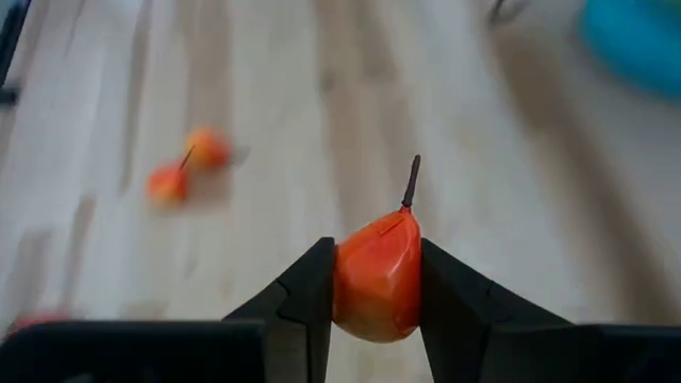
**Question:** How far would my fingertips travel in a straight line to get to the stemmed orange-red plastic fruit located at x=379, y=278? Answer in a sentence.
**Answer:** Right now, the stemmed orange-red plastic fruit located at x=379, y=278 is 20 mm from the gripper tips.

